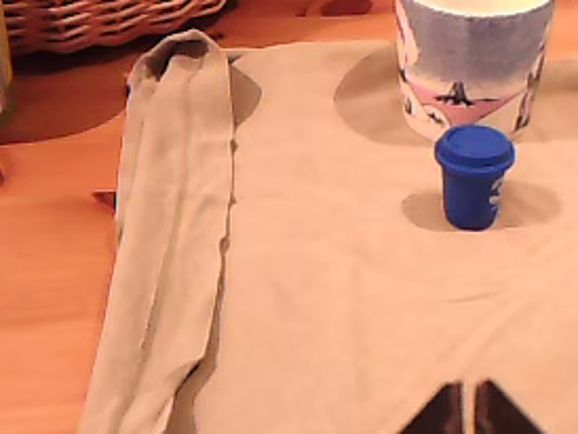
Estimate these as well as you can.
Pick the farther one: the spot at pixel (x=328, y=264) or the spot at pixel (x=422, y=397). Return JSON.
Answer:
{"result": "spot at pixel (x=328, y=264)"}
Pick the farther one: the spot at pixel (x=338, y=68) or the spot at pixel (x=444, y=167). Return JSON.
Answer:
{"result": "spot at pixel (x=338, y=68)"}
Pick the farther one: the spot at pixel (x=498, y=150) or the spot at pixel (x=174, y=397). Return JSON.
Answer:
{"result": "spot at pixel (x=498, y=150)"}
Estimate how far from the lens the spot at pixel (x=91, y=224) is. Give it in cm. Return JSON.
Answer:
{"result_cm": 44.8}
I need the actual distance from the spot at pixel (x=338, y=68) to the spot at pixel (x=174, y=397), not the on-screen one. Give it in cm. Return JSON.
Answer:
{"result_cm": 24.4}
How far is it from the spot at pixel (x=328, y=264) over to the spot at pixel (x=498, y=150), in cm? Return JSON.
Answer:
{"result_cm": 9.0}
